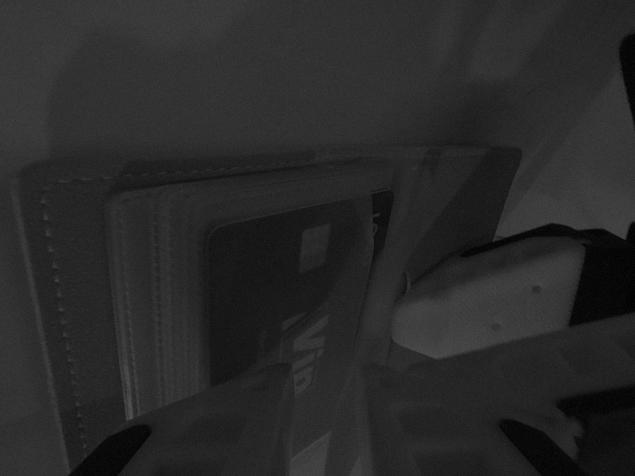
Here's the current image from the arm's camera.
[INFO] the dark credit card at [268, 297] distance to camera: 9 centimeters.
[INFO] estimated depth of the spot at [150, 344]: 8 centimeters.
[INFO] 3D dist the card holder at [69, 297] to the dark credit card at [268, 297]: 4 centimeters.
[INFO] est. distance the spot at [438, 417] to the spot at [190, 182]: 6 centimeters.
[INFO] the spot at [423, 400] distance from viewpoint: 7 centimeters.
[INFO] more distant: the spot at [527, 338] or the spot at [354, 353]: The spot at [354, 353].
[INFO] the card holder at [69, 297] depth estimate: 7 centimeters.
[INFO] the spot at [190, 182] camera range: 7 centimeters.
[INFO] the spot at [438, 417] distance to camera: 7 centimeters.
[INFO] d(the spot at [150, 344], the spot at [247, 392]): 2 centimeters.
